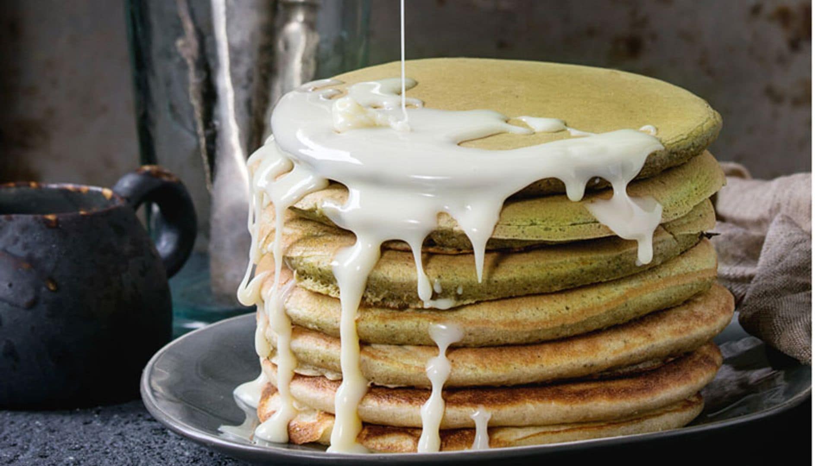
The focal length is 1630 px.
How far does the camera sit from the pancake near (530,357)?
44.0 cm

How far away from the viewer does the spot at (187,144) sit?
66.7 cm

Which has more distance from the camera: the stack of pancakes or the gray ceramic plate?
the gray ceramic plate

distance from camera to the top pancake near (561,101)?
47.7 cm

